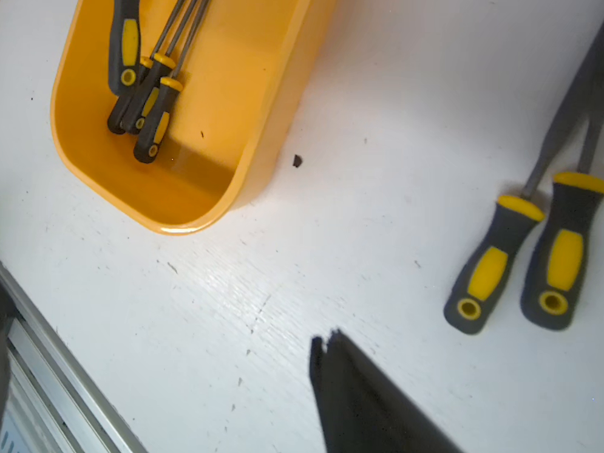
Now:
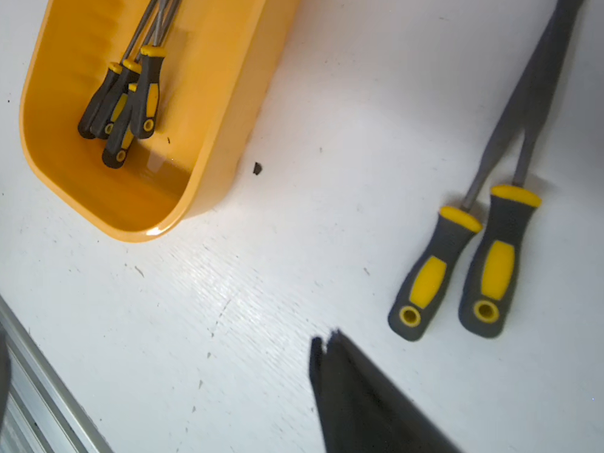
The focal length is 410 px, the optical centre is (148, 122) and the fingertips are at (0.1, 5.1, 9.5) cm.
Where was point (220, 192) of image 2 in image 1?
[259, 185]
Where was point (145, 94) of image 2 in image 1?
[177, 88]
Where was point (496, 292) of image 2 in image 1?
[563, 282]
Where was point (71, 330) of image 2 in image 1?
[101, 328]
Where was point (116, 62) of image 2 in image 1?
[147, 56]
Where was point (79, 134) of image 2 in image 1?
[108, 129]
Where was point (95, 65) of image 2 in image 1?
[124, 60]
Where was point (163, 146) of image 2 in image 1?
[197, 140]
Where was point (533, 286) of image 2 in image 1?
[603, 276]
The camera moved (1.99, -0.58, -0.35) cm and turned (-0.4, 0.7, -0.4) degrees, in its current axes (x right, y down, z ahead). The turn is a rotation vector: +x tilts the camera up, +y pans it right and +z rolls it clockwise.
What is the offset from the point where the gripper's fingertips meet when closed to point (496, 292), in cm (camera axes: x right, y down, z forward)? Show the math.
Match in image 1: (563, 282)
Lens distortion: small
Without the rotation = (563, 282) rotated by (0.4, -0.7, 0.4) degrees = (551, 280)
Parallax in x = 551 − 496 = 55 px
Pixels from centre = 551 − 148 = 403 px
Depth = (focal length × move right − pixels from centre × move ahead) / parallax = (410 × 1.99 − 403 × (-0.35)) / 55 = (815.9 − (-141.05)) / 55 = 956.95 / 55 = 17.4 cm
Right of the camera ≈ 14.8 cm
Down from the camera ≈ 6.8 cm
Offset = (right, down, depth) − fingertips = (14.8, 6.8, 17.4) − (0.1, 5.1, 9.5) = (14.7, 1.7, 7.9) cm
Between the fingers? no
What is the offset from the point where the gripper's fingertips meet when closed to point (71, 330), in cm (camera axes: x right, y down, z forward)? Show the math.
Match in image 1: (101, 328)
Lens distortion: small
Without the rotation = (101, 328) rotated by (0.4, -0.7, 0.4) degrees = (95, 324)
Parallax in x = 95 − 71 = 24 px
Pixels from centre = 95 − 148 = -53 px
Depth = (focal length × move right − pixels from centre × move ahead) / parallax = (410 × 1.99 − (-53) × (-0.35)) / 24 = (815.9 − 18.55) / 24 = 797.35 / 24 = 33.2 cm
Right of the camera ≈ -6.3 cm
Down from the camera ≈ 15.7 cm
Offset = (right, down, depth) − fingertips = (-6.3, 15.7, 33.2) − (0.1, 5.1, 9.5) = (-6.4, 10.6, 23.7) cm
Between the fingers? no
